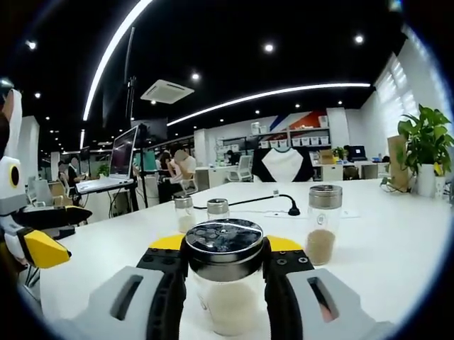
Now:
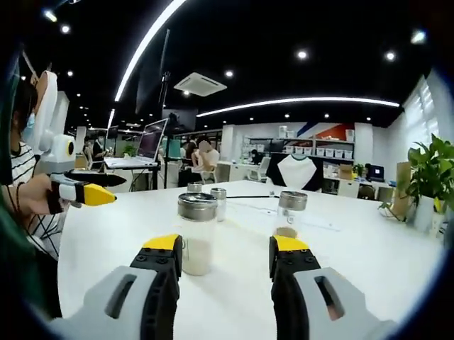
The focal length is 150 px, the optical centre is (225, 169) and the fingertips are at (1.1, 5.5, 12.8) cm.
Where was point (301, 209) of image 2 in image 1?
[339, 205]
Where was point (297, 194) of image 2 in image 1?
[327, 188]
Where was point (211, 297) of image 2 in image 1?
out of view
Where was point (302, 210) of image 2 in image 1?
[339, 207]
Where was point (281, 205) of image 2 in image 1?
[314, 205]
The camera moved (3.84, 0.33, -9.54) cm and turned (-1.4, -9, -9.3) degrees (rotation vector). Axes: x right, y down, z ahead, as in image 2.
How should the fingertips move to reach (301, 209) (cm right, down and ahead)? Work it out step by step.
In image 1: (339, 205)
Lens distortion: too large to triangulate
Depth ≈ 23.2 cm
Right of the camera ≈ 13.3 cm
Down from the camera ≈ 7.0 cm
Offset = (right, down, depth) - fingertips = (13.3, 7.0, 23.2) - (1.1, 5.5, 12.8) = (12.2, 1.5, 10.4) cm
Would the fingertips close on that exact spot? no
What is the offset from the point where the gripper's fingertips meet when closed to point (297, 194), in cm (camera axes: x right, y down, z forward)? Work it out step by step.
In image 1: (327, 188)
Lens distortion: too large to triangulate
Depth ≈ 25.0 cm
Right of the camera ≈ 13.1 cm
Down from the camera ≈ 4.6 cm
Offset = (right, down, depth) - fingertips = (13.1, 4.6, 25.0) - (1.1, 5.5, 12.8) = (12.0, -0.9, 12.2) cm
Would the fingertips close on that exact spot? no
